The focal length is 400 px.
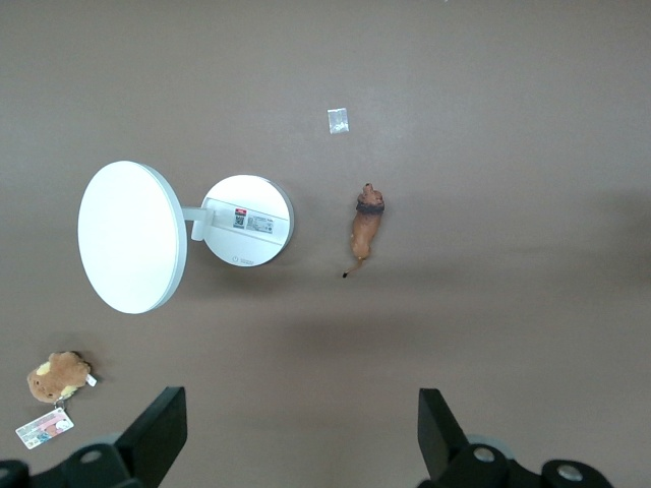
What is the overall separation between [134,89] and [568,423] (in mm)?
744

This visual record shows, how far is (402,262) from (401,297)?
0.156 ft

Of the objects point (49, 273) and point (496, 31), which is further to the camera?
point (49, 273)

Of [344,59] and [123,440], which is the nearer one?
[123,440]

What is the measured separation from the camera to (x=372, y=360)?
0.550 metres

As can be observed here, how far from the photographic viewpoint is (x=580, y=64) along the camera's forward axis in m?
0.475

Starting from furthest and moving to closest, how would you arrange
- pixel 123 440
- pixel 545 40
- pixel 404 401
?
pixel 404 401
pixel 545 40
pixel 123 440

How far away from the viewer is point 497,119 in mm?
491

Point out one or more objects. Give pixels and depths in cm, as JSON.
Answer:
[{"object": "small brown tagged plush", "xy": [56, 379], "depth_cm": 55.2}, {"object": "lion statue", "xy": [366, 229], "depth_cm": 47.5}]

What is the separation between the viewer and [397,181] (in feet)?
1.677

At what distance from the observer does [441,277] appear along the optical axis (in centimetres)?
52.6

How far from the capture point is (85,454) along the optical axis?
0.338 feet

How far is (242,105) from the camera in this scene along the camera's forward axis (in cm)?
51.0

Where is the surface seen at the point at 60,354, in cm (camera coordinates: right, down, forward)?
(-38.7, 15.3, 56.4)

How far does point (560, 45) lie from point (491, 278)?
0.297 m

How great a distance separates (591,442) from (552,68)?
50.5cm

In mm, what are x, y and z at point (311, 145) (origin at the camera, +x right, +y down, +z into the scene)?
(-22, -133, 512)

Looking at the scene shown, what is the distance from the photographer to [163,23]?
501mm
